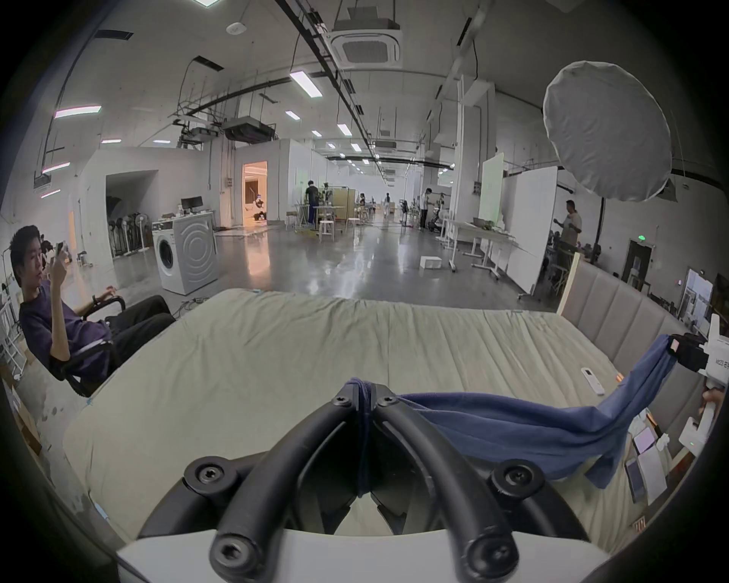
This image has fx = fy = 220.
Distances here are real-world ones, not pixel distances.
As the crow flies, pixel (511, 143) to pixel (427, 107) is 295 cm.
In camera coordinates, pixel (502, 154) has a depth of 274 cm.
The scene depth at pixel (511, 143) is 481 cm.
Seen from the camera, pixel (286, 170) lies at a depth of 586 cm.
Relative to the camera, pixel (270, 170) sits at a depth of 592 cm.
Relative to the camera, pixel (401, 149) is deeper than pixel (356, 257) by 290 cm.
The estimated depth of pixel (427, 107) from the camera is 507 cm.
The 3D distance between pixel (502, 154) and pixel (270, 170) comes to 650 cm.
